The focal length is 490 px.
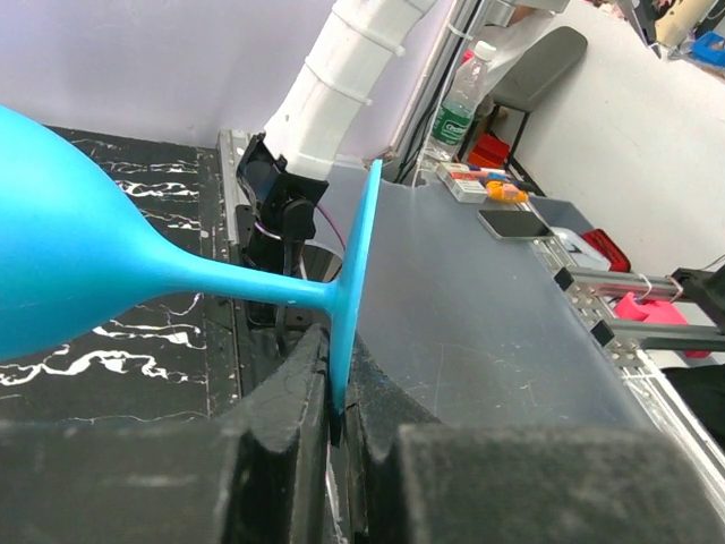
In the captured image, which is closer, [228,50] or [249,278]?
[249,278]

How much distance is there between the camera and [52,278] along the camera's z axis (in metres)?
0.113

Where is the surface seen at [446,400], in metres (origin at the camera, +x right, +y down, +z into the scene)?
(0.089, 0.137, 0.524)

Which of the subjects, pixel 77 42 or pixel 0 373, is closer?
pixel 0 373

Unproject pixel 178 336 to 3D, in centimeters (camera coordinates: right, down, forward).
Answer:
(-17.7, 6.1, 46.1)

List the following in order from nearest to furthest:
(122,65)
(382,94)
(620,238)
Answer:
(122,65) < (382,94) < (620,238)

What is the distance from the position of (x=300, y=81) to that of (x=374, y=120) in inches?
15.18

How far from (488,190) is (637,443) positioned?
0.894 metres

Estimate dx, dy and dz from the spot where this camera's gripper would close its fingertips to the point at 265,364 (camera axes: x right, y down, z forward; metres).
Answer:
(-0.087, 0.072, 0.330)

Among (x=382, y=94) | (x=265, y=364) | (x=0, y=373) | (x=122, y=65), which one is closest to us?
(x=0, y=373)

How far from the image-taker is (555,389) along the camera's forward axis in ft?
1.976

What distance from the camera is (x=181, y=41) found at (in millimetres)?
642

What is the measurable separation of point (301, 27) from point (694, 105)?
89.93 inches

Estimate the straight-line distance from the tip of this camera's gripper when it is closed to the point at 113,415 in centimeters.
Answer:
31.8

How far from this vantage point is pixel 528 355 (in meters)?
0.630

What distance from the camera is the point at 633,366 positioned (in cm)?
69.5

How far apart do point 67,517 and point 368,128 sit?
0.828m

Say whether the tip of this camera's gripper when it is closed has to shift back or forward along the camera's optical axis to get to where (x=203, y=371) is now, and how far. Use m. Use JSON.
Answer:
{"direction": "forward", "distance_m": 0.294}

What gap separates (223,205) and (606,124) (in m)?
2.590

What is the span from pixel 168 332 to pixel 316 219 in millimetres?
285

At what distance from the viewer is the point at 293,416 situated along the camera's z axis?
7.8cm

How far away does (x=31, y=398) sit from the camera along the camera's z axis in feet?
1.212

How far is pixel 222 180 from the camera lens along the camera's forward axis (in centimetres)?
66.9

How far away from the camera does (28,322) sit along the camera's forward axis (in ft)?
0.370

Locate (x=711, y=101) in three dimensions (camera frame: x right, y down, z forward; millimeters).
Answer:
(1544, -754, 2211)

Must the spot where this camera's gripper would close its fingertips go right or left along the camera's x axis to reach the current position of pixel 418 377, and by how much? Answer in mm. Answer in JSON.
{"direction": "right", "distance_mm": 69}

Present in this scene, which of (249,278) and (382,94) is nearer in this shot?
(249,278)
